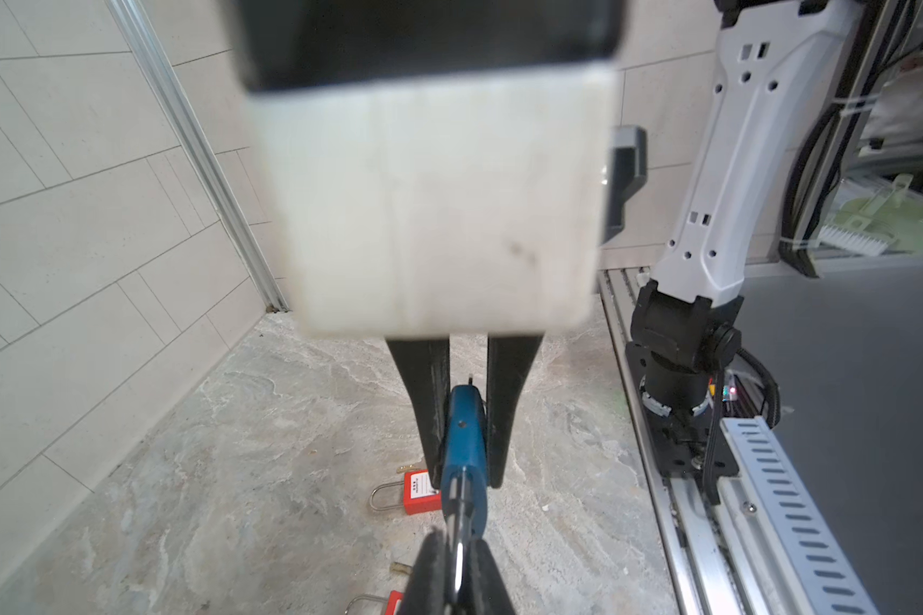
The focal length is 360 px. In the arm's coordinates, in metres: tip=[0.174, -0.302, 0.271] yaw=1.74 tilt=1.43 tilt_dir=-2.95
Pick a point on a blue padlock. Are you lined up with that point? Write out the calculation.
Blue padlock: pixel (463, 430)
Going straight down, the gripper lands at: (444, 551)
Gap right in the image ≈ 0.008 m
Gap up in the image ≈ 0.031 m
Image right, in the arm's axes = (cos(yaw), sin(yaw)) = (cos(1.74), sin(1.74)) = (-0.168, 0.986)
Image up, in the arm's axes = (-sin(yaw), cos(yaw)) = (-0.986, -0.168)
Move = gap right × image right + gap up × image up = 0.008 × (-0.168, 0.986) + 0.031 × (-0.986, -0.168) = (-0.032, 0.003) m
Goal = tip + move = (0.174, -0.302) + (-0.032, 0.003) = (0.142, -0.299) m
Length of the move = √((-0.032)² + 0.003²) = 0.032 m
Lined up (within 0.02 m)? 0.032 ≥ 0.02, so no
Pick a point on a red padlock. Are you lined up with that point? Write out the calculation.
Red padlock: pixel (420, 492)
Going straight down, the gripper lands at: (444, 551)
Gap right in the image ≈ -0.075 m
Gap up in the image ≈ 0.187 m
Image right, in the arm's axes = (cos(yaw), sin(yaw)) = (cos(1.74), sin(1.74)) = (-0.168, 0.986)
Image up, in the arm's axes = (-sin(yaw), cos(yaw)) = (-0.986, -0.168)
Move = gap right × image right + gap up × image up = -0.075 × (-0.168, 0.986) + 0.187 × (-0.986, -0.168) = (-0.172, -0.105) m
Goal = tip + move = (0.174, -0.302) + (-0.172, -0.105) = (0.002, -0.407) m
Length of the move = √((-0.172)² + (-0.105)²) = 0.202 m
Lined up (within 0.02 m)? 0.202 ≥ 0.02, so no
